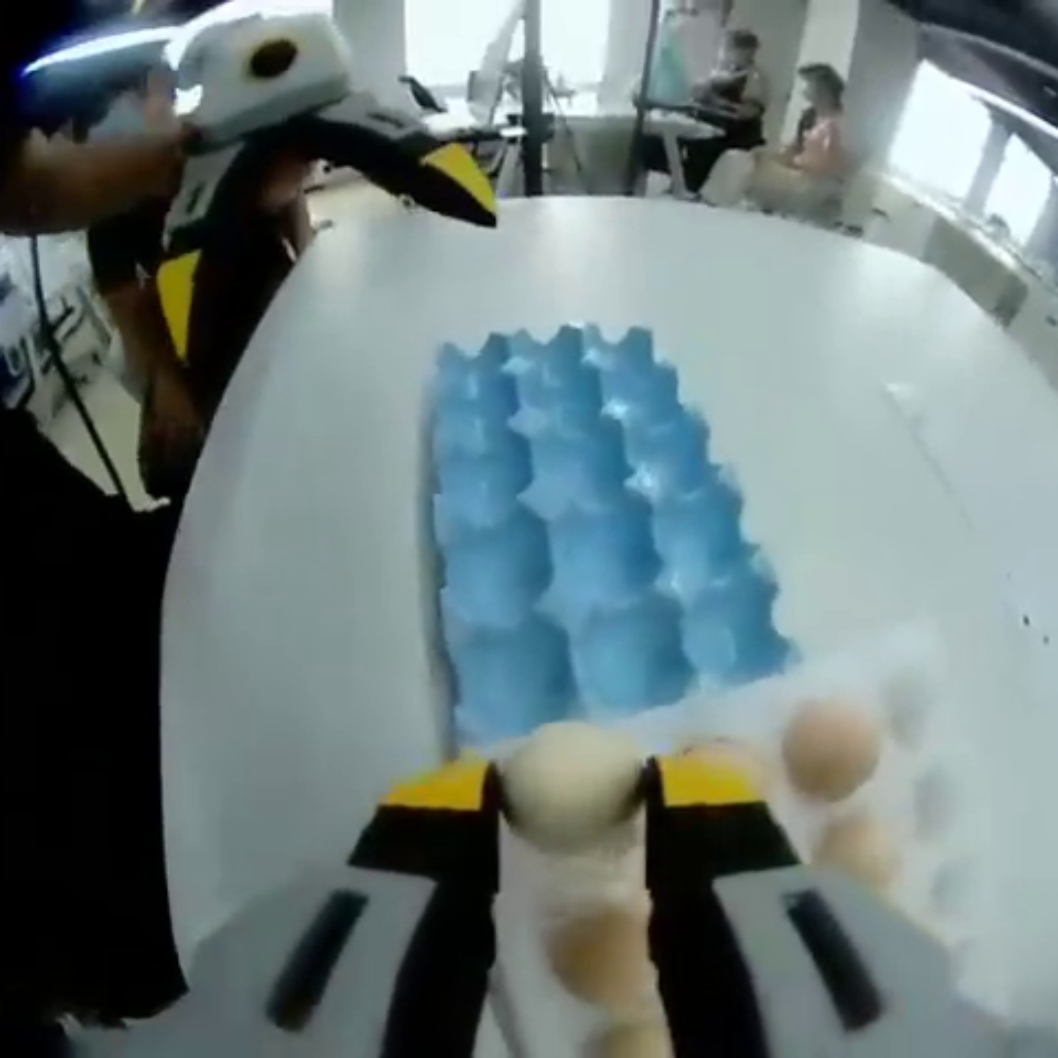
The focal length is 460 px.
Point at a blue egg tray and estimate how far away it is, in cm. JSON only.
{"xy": [607, 589], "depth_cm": 19.7}
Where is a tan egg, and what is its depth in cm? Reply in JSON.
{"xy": [834, 737], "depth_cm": 14.5}
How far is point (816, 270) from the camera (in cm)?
46.5
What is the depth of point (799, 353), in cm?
34.6
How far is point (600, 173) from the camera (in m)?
1.580
